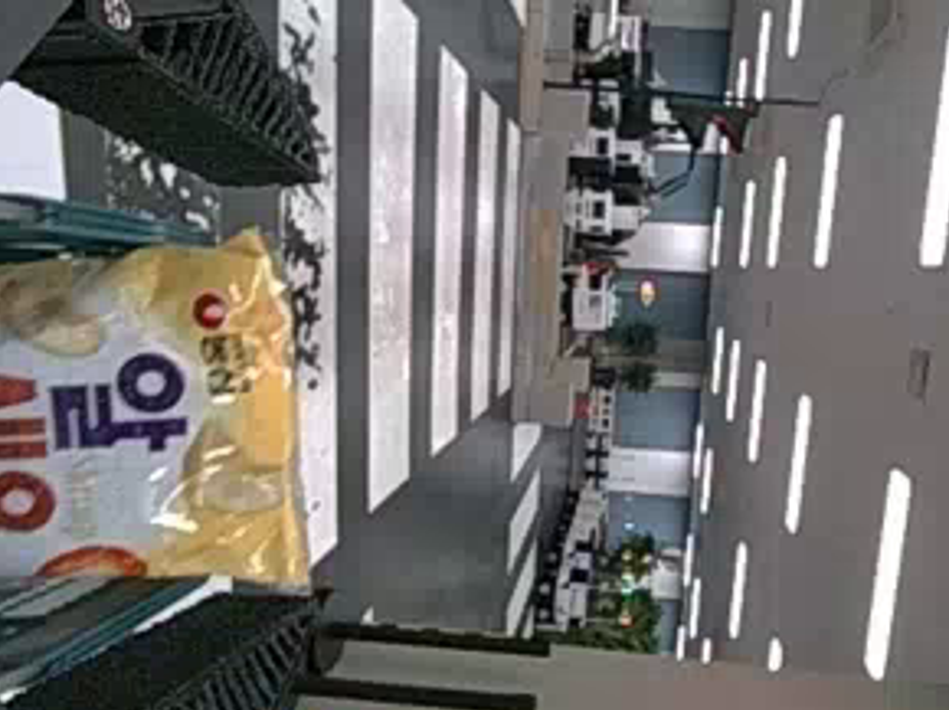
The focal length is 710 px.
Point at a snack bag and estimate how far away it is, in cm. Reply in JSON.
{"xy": [142, 341], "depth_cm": 32.4}
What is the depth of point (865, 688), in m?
2.870
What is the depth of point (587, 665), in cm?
293.2
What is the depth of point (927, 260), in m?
3.847
